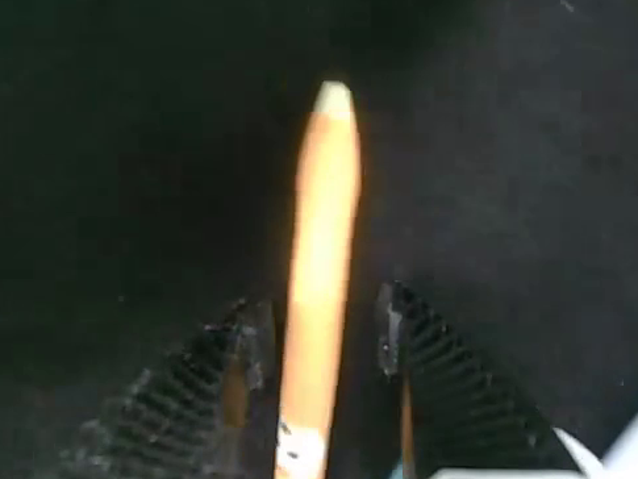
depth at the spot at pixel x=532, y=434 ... 0.089m.
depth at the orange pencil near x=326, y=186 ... 0.109m.
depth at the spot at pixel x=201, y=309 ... 0.125m.
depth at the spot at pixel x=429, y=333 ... 0.111m.
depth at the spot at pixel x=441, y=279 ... 0.126m.
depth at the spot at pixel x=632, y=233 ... 0.125m.
